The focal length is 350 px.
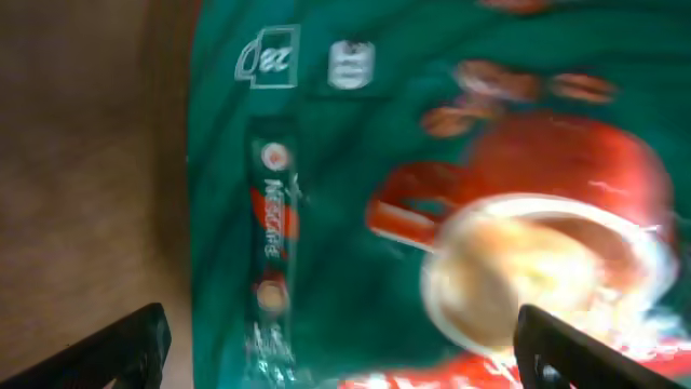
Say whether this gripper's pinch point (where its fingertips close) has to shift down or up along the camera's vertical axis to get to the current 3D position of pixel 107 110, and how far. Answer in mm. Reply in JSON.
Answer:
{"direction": "up", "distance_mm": 73}

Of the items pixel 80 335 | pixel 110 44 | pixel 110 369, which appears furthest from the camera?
pixel 80 335

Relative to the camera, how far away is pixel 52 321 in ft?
0.59

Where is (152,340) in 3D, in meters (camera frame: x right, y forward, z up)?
(-0.047, 0.087, -0.037)

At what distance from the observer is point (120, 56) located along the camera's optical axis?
158mm

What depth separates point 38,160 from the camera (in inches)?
6.56

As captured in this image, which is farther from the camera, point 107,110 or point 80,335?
point 80,335

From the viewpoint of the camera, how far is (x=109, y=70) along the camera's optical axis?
0.16 meters

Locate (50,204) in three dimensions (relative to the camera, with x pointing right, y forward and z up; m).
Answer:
(-0.143, 0.170, -0.006)

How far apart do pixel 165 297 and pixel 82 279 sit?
4.3cm

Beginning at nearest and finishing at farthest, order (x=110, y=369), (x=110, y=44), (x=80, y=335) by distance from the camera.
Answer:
(x=110, y=369), (x=110, y=44), (x=80, y=335)

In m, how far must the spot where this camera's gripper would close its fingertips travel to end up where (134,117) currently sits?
0.14

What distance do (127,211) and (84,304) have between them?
0.06 meters

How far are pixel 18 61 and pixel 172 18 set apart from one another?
0.07 m

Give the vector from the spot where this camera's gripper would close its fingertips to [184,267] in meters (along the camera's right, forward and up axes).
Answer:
(-0.079, 0.080, -0.002)

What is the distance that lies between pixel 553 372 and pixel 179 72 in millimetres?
174

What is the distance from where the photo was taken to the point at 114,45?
0.515 ft

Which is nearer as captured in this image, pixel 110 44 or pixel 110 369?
pixel 110 369

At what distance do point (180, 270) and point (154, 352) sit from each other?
0.09 m

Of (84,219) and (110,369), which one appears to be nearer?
(110,369)

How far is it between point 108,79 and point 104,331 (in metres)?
0.13

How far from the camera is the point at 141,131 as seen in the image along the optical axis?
163 millimetres

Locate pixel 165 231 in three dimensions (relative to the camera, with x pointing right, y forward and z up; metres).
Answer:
(-0.087, 0.172, -0.019)

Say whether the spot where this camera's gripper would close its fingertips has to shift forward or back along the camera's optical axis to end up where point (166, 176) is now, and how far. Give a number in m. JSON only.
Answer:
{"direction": "forward", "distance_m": 0.072}

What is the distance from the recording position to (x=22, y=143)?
0.542ft

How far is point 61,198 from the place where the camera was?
0.557 ft

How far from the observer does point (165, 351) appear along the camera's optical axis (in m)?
0.09
